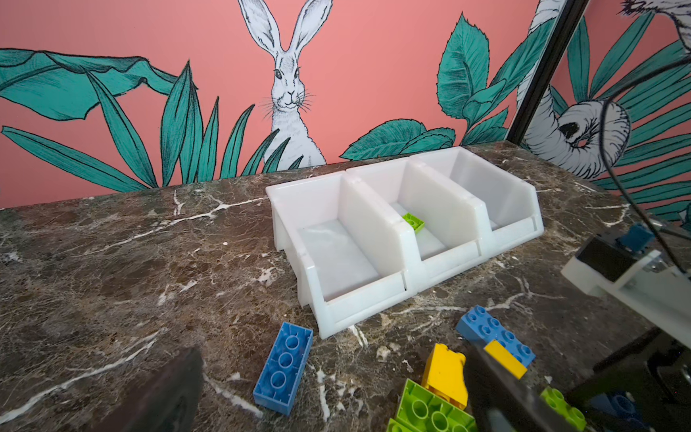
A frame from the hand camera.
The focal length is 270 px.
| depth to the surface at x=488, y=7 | 22.4 inches |
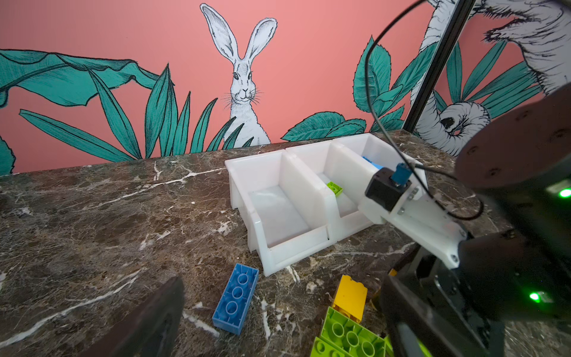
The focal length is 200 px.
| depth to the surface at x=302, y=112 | 23.9 inches |
